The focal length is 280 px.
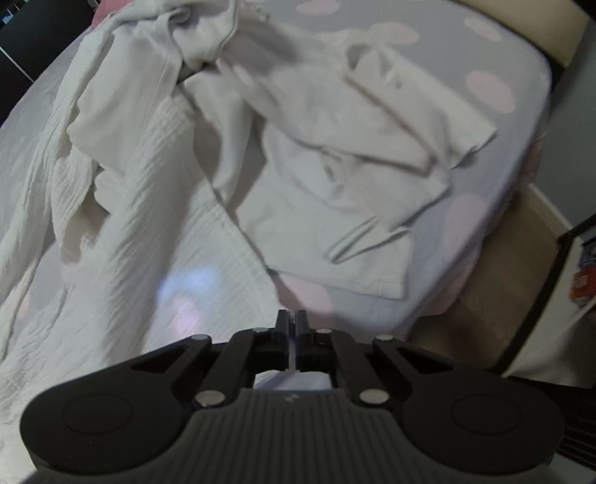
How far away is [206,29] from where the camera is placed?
0.564 ft

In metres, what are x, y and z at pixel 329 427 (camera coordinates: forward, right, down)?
(0.048, 0.007, 0.036)

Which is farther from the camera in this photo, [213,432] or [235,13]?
[235,13]

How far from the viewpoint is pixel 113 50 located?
174mm

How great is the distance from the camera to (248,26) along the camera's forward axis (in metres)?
0.20

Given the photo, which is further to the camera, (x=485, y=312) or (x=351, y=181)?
(x=485, y=312)

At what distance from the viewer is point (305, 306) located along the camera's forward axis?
0.662 feet

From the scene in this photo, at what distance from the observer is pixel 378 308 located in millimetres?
194

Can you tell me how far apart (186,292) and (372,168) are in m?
0.18

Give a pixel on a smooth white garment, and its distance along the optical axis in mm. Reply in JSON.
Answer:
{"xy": [335, 178], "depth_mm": 213}

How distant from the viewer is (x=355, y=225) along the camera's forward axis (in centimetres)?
19.6

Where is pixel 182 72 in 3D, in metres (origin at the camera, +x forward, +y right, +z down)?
(0.200, -0.103, -0.162)

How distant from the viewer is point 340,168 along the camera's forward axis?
21.3 centimetres

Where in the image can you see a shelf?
(545, 337)

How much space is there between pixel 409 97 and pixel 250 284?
19.1 cm

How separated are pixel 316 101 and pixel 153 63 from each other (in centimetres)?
15.3

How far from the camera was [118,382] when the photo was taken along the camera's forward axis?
0.181 ft

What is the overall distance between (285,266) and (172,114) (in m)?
0.15

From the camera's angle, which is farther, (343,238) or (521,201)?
(521,201)
